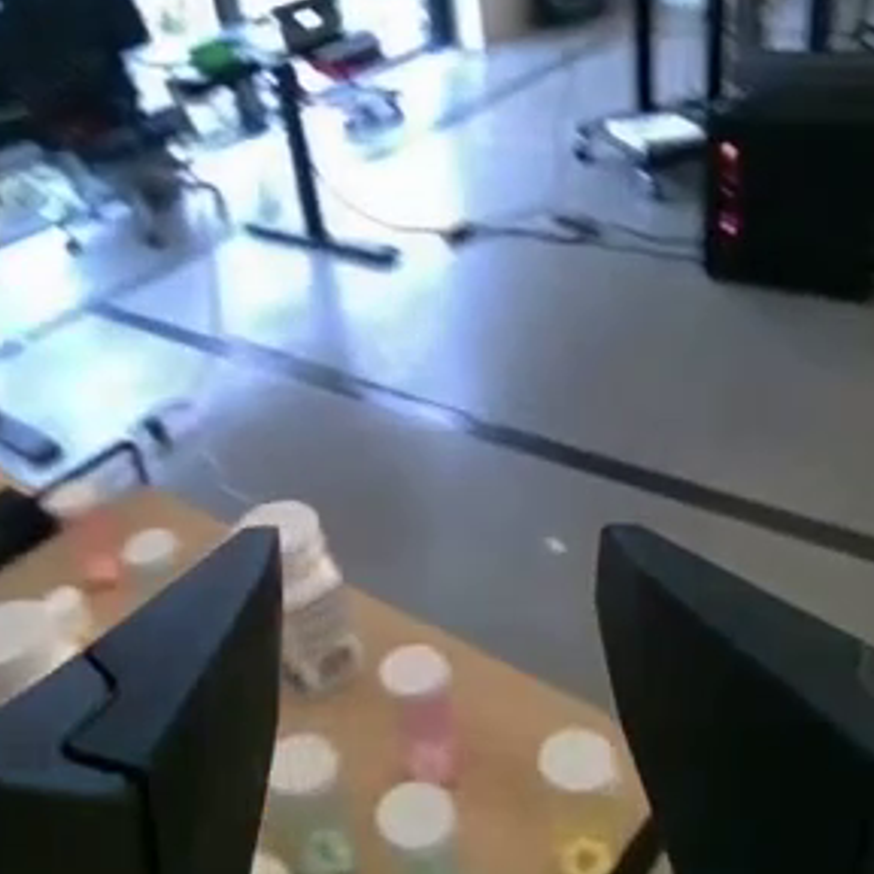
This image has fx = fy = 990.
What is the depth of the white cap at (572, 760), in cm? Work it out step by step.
True size: about 2.6 cm
Edges: (538, 760), (614, 760)
Size in pixels = 614 - 538 = 76 px
Distance = focal length * true size / size in pixels = 990 * 2.6 / 76 = 33.9 cm
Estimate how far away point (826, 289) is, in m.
2.729
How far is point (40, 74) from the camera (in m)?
2.430
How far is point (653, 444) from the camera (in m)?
2.288
